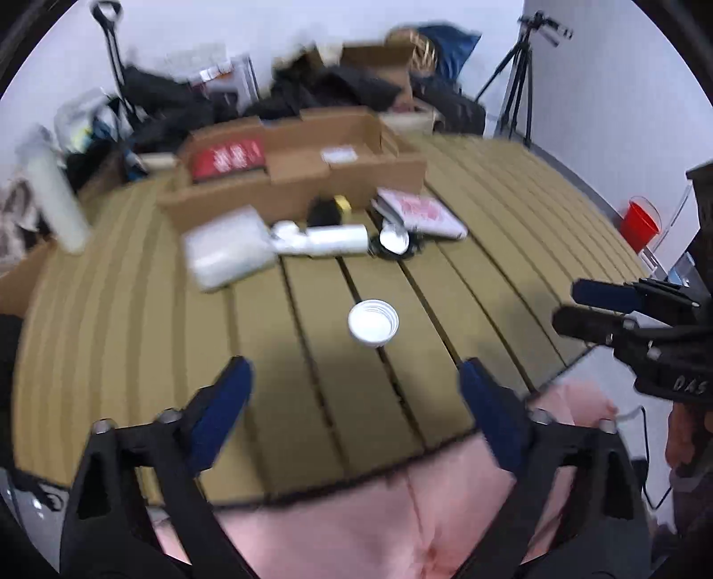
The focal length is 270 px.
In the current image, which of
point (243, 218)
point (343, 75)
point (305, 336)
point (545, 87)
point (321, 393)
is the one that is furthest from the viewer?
point (545, 87)

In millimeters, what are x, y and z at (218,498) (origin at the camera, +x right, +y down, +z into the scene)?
(-97, 154, 133)

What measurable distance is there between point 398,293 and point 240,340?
150 millimetres

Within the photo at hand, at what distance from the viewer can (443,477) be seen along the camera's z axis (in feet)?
0.50

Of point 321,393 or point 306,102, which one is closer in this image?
point 321,393

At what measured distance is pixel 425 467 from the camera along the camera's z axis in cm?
16.4

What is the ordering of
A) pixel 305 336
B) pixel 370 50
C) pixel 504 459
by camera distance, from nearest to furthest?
pixel 504 459
pixel 305 336
pixel 370 50

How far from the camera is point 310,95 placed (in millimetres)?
452

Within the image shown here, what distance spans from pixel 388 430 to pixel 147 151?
2.195 feet

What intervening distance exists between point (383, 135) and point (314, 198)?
0.18 metres

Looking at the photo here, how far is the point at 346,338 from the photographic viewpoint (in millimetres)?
226

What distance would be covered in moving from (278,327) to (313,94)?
0.48 metres

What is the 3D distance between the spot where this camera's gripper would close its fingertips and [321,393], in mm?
85

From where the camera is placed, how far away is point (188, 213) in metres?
0.24

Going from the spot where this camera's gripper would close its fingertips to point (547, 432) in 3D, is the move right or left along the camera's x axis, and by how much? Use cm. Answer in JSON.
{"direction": "right", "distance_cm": 5.6}

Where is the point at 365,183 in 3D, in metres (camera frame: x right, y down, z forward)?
(0.013, -0.118, 0.307)

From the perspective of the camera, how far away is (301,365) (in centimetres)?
20.7

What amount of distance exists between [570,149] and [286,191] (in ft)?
8.18

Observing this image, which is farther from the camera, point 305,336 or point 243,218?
point 243,218

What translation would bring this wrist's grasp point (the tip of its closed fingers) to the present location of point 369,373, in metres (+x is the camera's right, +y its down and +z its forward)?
(0.012, 0.035, 0.078)

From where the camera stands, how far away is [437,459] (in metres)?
0.17

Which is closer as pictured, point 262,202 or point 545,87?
point 262,202

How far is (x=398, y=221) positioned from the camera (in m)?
0.27

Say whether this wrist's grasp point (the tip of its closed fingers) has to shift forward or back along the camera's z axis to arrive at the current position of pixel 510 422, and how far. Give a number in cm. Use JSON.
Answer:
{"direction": "back", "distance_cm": 6.7}

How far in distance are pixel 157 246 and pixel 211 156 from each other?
16.8cm

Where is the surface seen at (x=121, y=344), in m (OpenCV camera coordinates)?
(-0.236, 0.061, 0.198)

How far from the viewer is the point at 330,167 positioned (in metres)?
0.27
